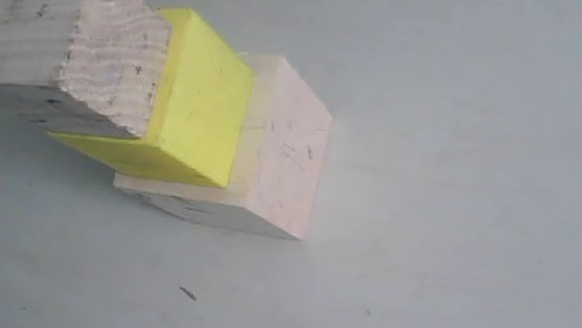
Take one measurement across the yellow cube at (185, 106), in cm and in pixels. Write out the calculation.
Physical span ≈ 7.9 cm
Opposite edges: (126, 173), (233, 52)
Span in pixels = √((233 - 126)² + (173 - 52)²) = 162 px
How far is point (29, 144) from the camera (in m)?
0.478
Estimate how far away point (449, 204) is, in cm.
34.1
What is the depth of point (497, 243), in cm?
32.7
